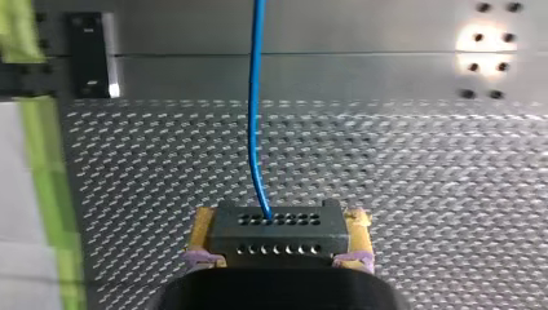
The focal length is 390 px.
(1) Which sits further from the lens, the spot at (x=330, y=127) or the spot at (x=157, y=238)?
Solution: spot at (x=157, y=238)
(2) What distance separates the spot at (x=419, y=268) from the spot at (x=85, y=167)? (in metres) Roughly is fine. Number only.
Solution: 0.46
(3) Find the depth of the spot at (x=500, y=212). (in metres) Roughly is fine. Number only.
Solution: 0.48
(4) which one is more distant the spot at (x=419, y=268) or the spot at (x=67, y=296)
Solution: spot at (x=67, y=296)
